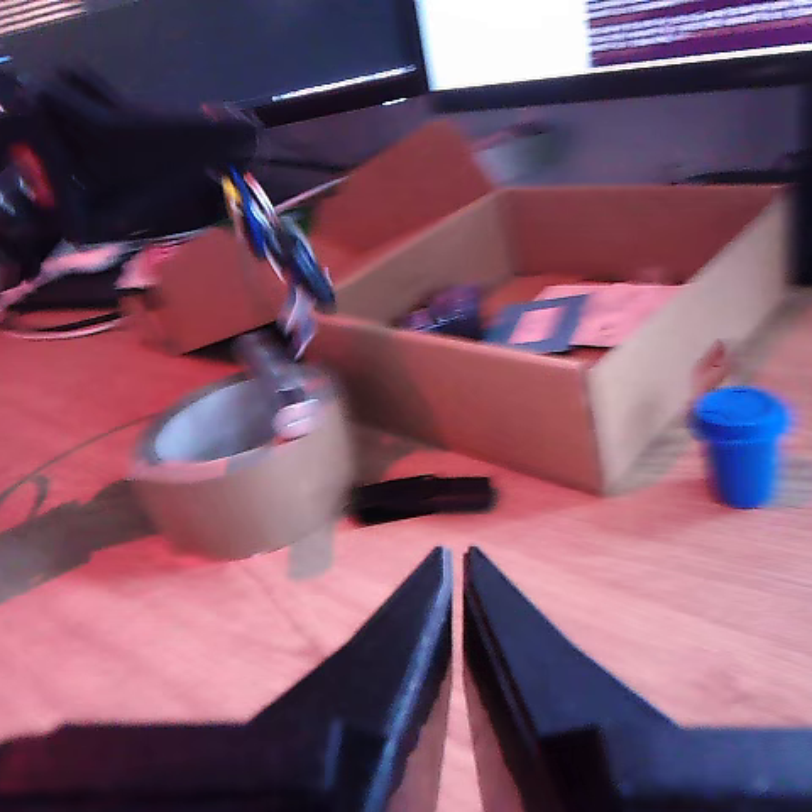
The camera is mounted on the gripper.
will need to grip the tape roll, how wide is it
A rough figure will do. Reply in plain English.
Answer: Probably around 104 millimetres.
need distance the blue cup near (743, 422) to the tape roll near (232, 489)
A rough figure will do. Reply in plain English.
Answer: The distance is about 221 millimetres.
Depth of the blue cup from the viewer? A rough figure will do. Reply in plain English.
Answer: 298 millimetres or so.
